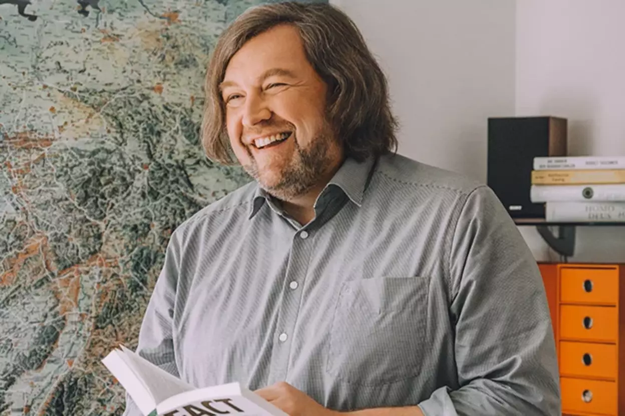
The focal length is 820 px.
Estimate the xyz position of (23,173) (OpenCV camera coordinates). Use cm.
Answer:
(-81, -10, 232)

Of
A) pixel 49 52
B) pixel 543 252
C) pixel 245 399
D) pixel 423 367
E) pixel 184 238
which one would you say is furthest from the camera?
pixel 543 252

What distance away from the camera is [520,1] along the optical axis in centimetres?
296

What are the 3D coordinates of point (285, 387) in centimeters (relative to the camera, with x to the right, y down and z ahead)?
(-4, 29, 132)

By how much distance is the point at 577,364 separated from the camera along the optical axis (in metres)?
2.39

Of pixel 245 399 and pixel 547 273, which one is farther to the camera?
pixel 547 273

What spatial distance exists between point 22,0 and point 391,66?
1214mm

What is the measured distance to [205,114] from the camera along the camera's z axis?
195 cm

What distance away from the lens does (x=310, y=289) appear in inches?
61.0

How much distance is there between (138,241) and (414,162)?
3.53 feet

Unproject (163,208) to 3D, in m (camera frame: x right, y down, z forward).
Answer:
(-0.45, 0.00, 2.48)

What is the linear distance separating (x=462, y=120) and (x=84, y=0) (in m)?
1.34

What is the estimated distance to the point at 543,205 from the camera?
101 inches

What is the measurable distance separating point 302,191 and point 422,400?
18.9 inches

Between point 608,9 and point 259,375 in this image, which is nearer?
point 259,375

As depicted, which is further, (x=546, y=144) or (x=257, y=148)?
(x=546, y=144)

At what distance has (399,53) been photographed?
2.85 meters

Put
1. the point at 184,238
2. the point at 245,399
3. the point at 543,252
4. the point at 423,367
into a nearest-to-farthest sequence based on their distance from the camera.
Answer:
the point at 245,399, the point at 423,367, the point at 184,238, the point at 543,252

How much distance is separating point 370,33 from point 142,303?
118cm

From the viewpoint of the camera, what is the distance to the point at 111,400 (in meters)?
2.40

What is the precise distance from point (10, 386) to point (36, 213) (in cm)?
48

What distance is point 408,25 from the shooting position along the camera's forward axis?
2857mm

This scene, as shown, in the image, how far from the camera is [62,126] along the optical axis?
236 centimetres
